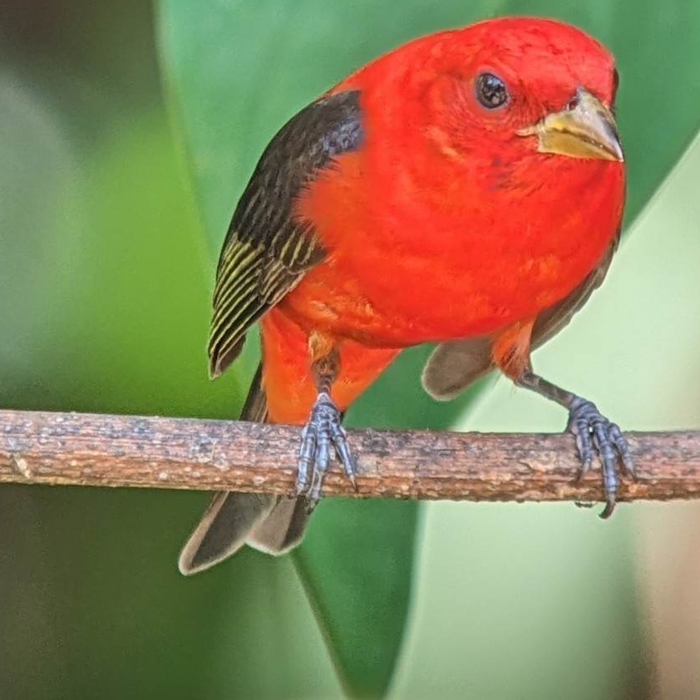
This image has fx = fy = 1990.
- I need to know if the red bird is closer than 20 centimetres to the camera.
- no
- distance camera the point at x=466, y=219
Use cm. Tell me briefly.
- Looks like 40.7 centimetres.
- What's the camera's distance to the point at x=317, y=301? Use cm. Tell me briefly.
- Somewhere near 43.7 centimetres.
- Say whether the point at x=351, y=269 is located less than 86 centimetres from the camera that shot this.
- yes
- Measure the straight-line distance from the point at x=466, y=219 to the red bird at x=418, y=245. Use cm. Tell me briefly.
- Straight line: 1.2 centimetres.
- Let me know the depth of the point at x=475, y=240. Use cm. Tell me briefly.
- Roughly 40.8 centimetres.
